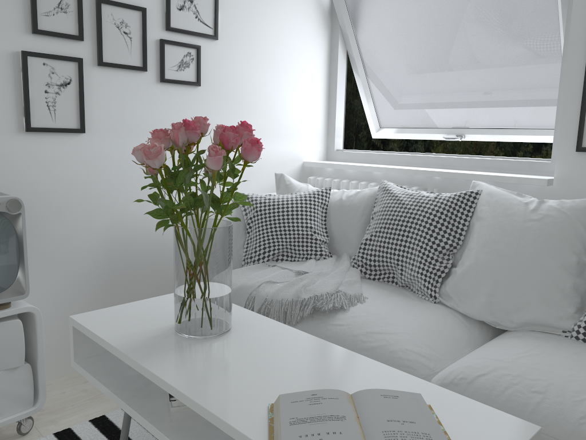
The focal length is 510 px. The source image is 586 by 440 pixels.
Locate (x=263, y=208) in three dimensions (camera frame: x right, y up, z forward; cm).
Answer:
(-14, 5, 239)

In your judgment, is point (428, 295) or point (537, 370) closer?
point (537, 370)

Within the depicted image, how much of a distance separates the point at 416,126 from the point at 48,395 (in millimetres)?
2480

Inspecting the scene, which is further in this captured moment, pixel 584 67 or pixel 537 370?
pixel 584 67

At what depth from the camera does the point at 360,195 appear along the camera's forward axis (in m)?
2.46

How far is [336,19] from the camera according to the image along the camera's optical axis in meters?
3.10

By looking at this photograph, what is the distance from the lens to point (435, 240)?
202cm

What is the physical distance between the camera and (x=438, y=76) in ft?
9.51

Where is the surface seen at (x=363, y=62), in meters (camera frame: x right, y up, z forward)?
(0.44, 0.99, 3.18)

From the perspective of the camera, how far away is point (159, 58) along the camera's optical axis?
236 centimetres

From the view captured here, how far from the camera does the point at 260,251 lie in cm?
235

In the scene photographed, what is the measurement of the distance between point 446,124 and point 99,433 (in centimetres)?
244

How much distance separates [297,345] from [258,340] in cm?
11

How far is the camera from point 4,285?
168 cm

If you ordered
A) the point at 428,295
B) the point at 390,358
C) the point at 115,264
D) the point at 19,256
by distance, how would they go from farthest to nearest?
the point at 115,264
the point at 428,295
the point at 19,256
the point at 390,358

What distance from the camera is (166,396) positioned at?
1.35m

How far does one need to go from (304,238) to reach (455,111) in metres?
1.30

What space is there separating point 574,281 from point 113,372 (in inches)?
58.2

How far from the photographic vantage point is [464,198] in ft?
6.82

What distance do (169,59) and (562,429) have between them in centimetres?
211

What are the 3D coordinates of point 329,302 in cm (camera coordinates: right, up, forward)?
(14, -30, 187)

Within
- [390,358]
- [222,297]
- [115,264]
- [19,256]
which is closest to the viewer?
[222,297]

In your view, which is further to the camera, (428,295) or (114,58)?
(114,58)
